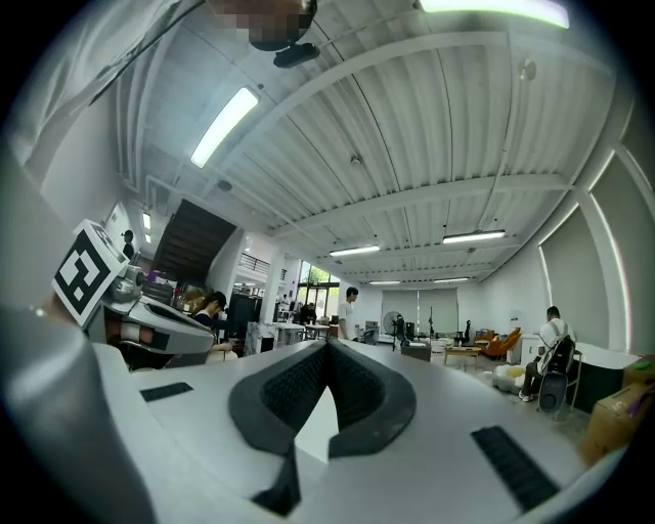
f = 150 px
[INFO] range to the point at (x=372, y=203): 2.2 metres
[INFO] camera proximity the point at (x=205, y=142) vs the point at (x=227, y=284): The point at (x=205, y=142)
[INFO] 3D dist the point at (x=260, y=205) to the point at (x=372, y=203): 1.9 metres
